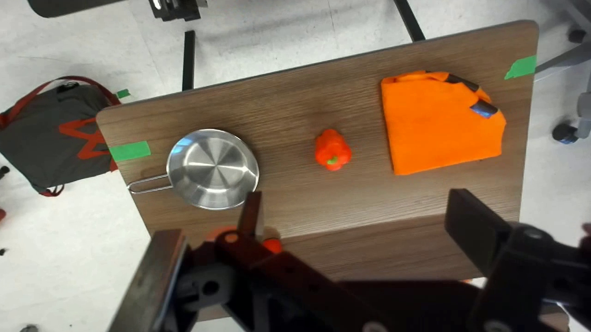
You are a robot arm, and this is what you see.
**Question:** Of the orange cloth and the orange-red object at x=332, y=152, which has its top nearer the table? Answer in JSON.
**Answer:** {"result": "orange cloth"}

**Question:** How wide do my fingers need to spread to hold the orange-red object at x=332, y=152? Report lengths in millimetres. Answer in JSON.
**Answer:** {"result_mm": 48}

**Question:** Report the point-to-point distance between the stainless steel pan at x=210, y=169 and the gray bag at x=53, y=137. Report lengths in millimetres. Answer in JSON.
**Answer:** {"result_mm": 877}

